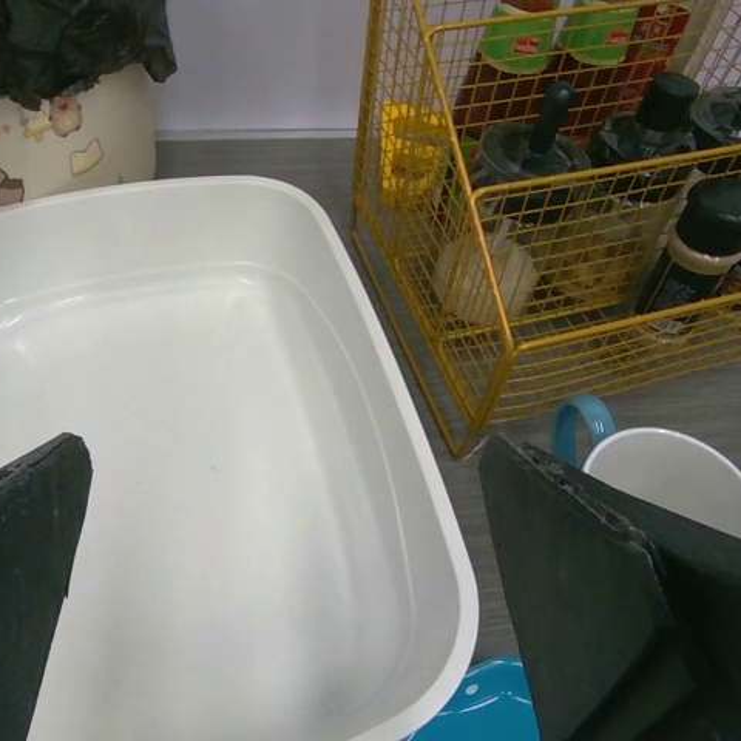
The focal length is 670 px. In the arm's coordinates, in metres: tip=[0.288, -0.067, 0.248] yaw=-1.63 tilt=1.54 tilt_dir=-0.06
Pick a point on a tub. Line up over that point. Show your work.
Tub: pixel (164, 463)
Spot straight below the gripper: (286, 699)
Offset right in the image: about -0.077 m
Offset up in the image: about 0.130 m
Image right, in the arm's axes = (cos(yaw), sin(yaw)) = (cos(-1.63), sin(-1.63)) = (-0.059, -0.998)
Image up, in the arm's axes = (-sin(yaw), cos(yaw)) = (0.998, -0.059)
Move = offset right * image right + offset up * image up = -0.077 * (-0.059, -0.998) + 0.130 * (0.998, -0.059) = (0.134, 0.069) m
Goal = tip + move = (0.288, -0.067) + (0.134, 0.069) = (0.422, 0.002) m
Length of the move = sqrt(0.134^2 + 0.069^2) = 0.151 m
Lined up already (within 0.02 m)? 0.151 >= 0.02, so no
